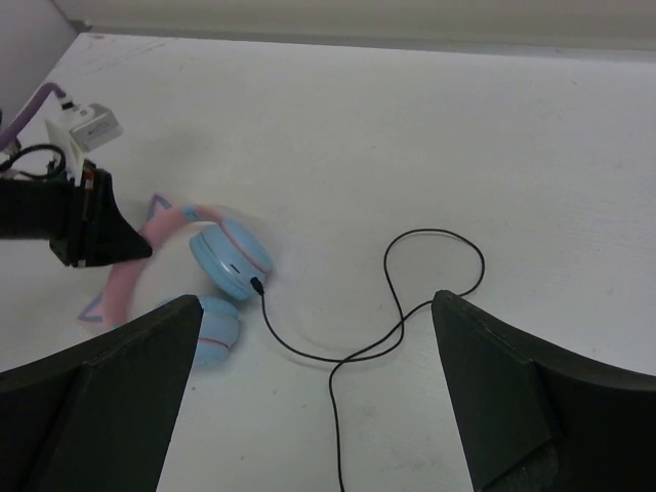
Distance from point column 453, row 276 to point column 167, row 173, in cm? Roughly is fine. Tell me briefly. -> Point column 167, row 173 and point column 453, row 276 are 39 centimeters apart.
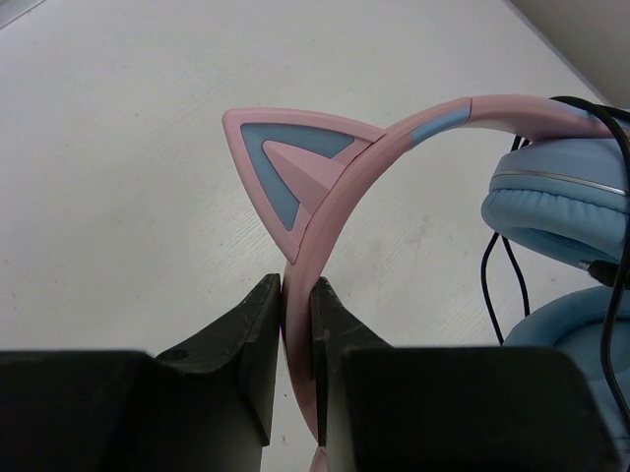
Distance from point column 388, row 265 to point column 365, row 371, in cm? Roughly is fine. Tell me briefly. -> Point column 365, row 371 and point column 388, row 265 are 39 centimeters apart.
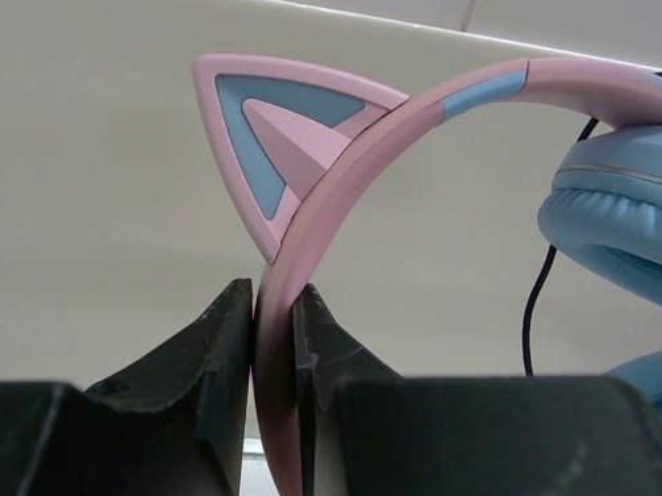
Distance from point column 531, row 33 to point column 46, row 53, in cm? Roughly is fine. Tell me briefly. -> Point column 46, row 53 and point column 531, row 33 are 36 centimeters apart.
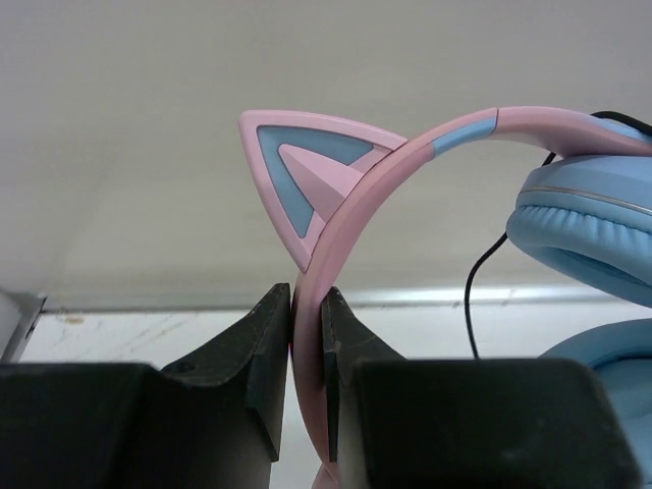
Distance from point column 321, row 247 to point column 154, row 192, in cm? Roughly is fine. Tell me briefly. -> Point column 154, row 192 and point column 321, row 247 are 36 centimeters apart.
